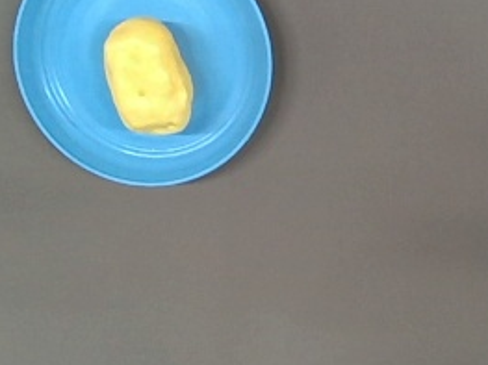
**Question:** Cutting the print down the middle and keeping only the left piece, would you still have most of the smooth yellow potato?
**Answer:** yes

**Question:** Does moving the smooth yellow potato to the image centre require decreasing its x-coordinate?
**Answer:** no

